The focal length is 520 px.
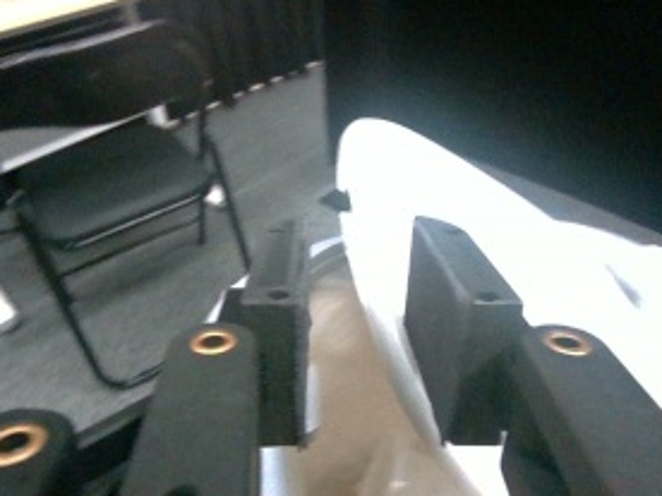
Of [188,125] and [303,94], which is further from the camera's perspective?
[303,94]

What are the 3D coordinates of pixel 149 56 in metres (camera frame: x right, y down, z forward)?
(-0.302, -0.321, 0.849)

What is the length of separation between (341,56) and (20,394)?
1.182m

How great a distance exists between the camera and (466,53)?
1.261 meters

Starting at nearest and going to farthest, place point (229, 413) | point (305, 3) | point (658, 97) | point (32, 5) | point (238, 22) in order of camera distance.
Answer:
point (229, 413) → point (658, 97) → point (32, 5) → point (238, 22) → point (305, 3)

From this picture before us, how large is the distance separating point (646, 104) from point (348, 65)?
2.367 feet

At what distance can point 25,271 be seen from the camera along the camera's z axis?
4.962ft

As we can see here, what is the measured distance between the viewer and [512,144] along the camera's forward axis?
131.7 centimetres

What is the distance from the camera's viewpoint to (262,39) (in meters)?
2.222

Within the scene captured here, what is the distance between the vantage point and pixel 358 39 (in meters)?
1.364

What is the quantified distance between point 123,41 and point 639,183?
42.89 inches

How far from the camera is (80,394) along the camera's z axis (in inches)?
46.36

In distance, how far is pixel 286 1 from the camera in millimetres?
2209

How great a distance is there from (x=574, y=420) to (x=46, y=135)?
5.650 ft

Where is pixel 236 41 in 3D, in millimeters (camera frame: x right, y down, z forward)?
(-396, -861, 2138)

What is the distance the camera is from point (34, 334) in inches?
52.15

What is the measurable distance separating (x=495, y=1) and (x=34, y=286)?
4.657ft

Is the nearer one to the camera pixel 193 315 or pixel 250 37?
pixel 193 315

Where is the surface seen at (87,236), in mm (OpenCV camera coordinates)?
(-468, -24, 977)

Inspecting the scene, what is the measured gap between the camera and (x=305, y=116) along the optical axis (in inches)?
84.04

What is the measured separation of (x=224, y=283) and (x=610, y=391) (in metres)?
1.404

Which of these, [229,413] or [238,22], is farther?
[238,22]

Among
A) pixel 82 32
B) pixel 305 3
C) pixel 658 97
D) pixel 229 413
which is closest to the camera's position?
pixel 229 413
